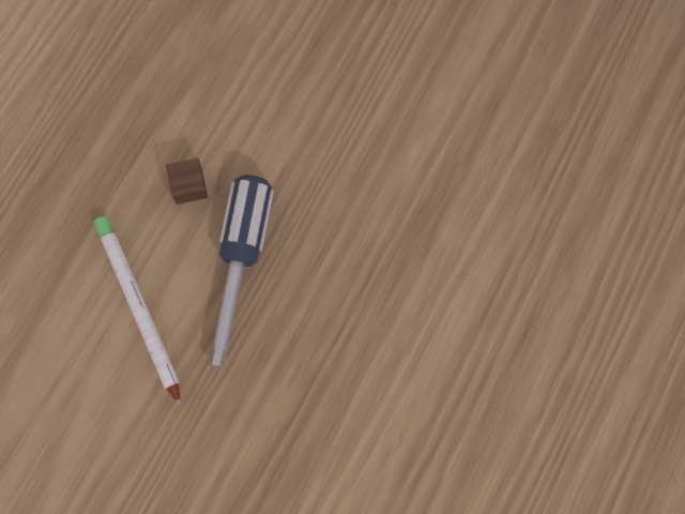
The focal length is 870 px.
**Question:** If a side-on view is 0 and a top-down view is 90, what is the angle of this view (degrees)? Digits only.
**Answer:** 77

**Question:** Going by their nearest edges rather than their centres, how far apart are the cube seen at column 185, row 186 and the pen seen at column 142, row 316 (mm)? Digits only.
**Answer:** 41

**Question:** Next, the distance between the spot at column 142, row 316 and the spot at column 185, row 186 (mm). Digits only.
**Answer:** 82

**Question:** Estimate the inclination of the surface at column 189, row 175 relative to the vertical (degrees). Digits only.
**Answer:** 90

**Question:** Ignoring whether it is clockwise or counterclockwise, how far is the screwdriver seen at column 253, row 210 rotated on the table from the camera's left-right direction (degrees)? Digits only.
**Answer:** 80

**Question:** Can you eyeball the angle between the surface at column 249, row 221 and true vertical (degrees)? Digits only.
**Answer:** 83

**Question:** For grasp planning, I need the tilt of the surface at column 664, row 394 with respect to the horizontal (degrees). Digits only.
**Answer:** 0

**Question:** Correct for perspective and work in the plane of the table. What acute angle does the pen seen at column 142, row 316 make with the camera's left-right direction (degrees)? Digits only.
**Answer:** 65

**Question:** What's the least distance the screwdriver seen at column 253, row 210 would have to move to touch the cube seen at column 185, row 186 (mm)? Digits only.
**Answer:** 14

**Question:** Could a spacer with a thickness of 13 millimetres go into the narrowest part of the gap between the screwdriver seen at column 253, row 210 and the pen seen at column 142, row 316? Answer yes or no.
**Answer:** Yes.

